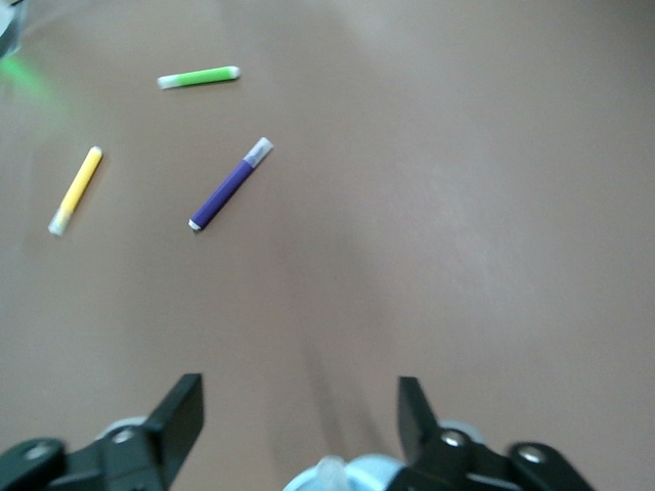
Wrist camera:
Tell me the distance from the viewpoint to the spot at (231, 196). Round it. 18in, roughly.
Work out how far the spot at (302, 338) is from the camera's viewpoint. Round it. Approximately 14in.
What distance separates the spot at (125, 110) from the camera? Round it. Somewhere near 23in.
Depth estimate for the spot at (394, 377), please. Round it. Approximately 13in.
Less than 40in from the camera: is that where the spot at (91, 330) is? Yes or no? yes
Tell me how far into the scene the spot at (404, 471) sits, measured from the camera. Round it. I'd say 4in.
